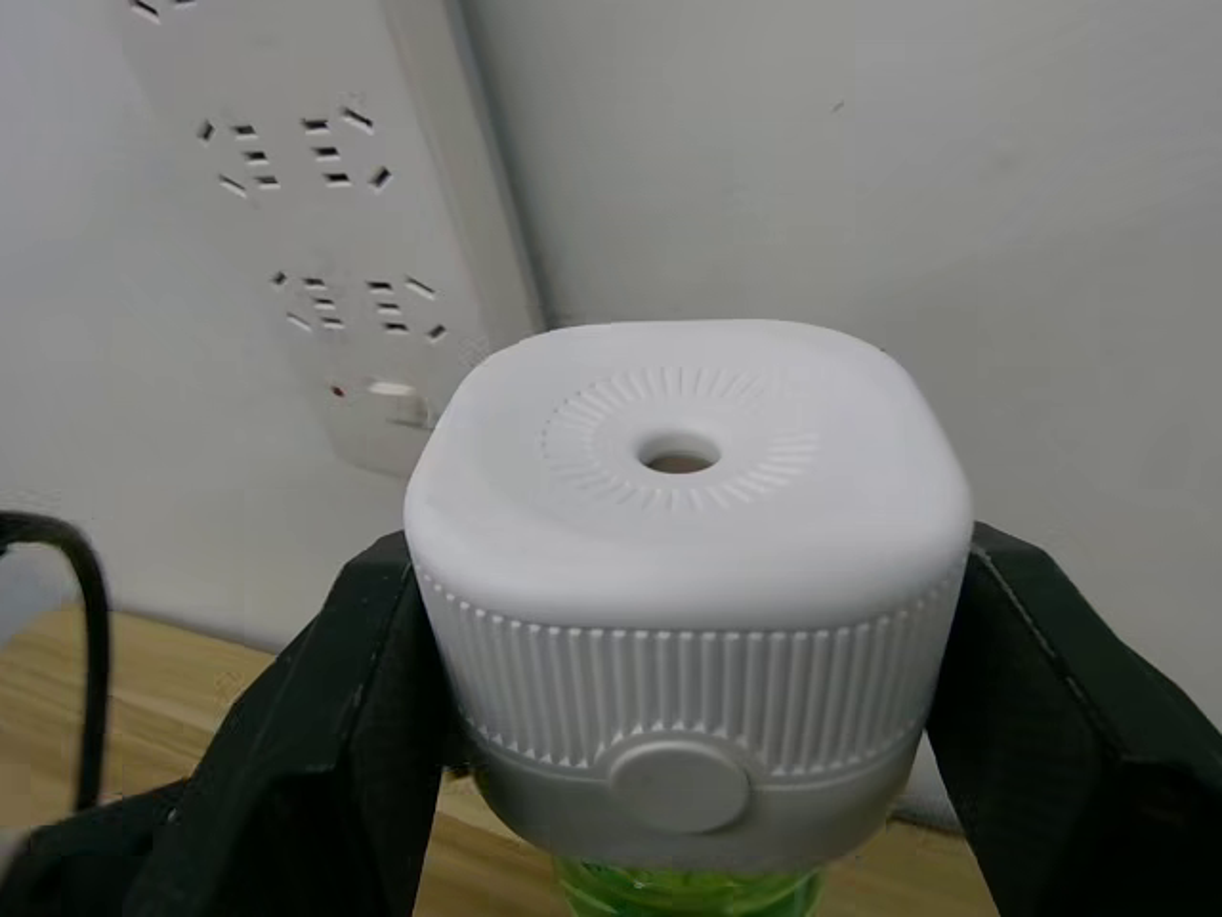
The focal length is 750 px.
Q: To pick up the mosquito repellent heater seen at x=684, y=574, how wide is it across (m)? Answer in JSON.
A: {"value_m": 0.050}
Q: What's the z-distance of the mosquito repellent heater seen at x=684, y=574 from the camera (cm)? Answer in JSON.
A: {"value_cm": 6.1}
